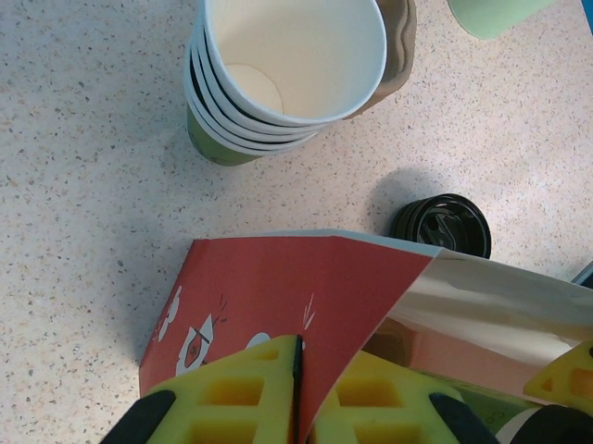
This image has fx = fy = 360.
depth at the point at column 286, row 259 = 4.4 inches
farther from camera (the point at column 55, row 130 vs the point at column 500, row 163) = The point at column 500, row 163
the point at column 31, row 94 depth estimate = 10.4 inches
